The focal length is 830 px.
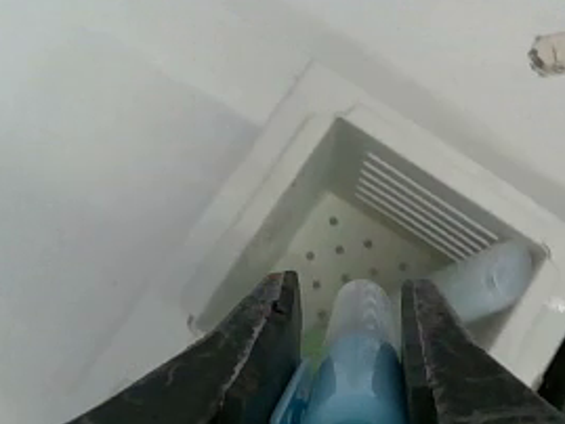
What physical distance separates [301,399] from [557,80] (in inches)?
12.17

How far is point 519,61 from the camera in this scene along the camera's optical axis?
0.384 metres

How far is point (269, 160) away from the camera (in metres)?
0.243

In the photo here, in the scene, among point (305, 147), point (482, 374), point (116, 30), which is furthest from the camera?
point (116, 30)

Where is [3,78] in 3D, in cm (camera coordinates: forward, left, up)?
(39.3, 12.6, 6.1)

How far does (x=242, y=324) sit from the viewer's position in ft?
0.390

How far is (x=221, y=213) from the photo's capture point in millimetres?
241

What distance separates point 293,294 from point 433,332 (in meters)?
0.038

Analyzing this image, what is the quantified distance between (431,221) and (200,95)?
6.08 inches

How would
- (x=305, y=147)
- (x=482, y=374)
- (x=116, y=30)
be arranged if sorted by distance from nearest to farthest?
(x=482, y=374)
(x=305, y=147)
(x=116, y=30)

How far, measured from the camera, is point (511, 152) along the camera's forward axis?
375 mm

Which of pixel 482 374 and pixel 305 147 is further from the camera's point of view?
pixel 305 147

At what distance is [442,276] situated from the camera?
0.256 m

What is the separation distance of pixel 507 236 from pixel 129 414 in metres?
0.177

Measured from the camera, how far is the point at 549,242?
0.236 m

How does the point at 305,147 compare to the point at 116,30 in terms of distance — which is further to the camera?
the point at 116,30

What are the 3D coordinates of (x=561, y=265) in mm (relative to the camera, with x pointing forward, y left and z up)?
(234, -82, -16)

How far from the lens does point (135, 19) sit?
39.6cm

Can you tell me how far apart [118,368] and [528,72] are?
0.244 meters

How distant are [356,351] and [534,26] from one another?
31.3 centimetres

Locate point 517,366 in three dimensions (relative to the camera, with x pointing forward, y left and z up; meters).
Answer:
(0.228, -0.067, -0.044)

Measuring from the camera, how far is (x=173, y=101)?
38.7 centimetres
